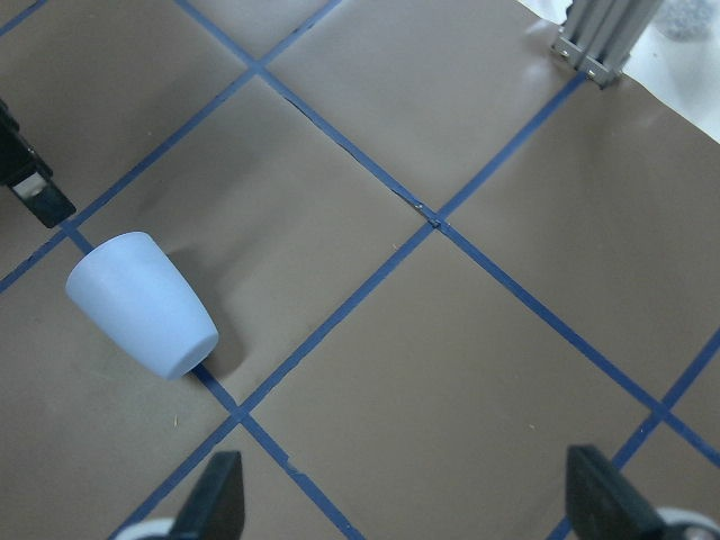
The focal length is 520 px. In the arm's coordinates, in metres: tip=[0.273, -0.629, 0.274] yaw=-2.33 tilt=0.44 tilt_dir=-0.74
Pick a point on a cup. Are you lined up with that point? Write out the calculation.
Cup: at (126, 284)
Where the gripper would land: (386, 457)
Offset right in the picture ~ -0.191 m
Offset up in the picture ~ 0.126 m
Picture right, in the arm's axes = (cos(yaw), sin(yaw)) = (cos(-2.33), sin(-2.33)) = (-0.688, -0.725)
Picture up, in the arm's axes = (-sin(yaw), cos(yaw)) = (0.725, -0.688)
Move = offset right * picture right + offset up * picture up = -0.191 * (-0.688, -0.725) + 0.126 * (0.725, -0.688) = (0.223, 0.052) m
Target = tip + move = (0.273, -0.629) + (0.223, 0.052) = (0.496, -0.577) m
Distance to move = sqrt(0.223**2 + 0.052**2) = 0.229 m
Lined up (within 0.02 m)? 0.229 >= 0.02, so no
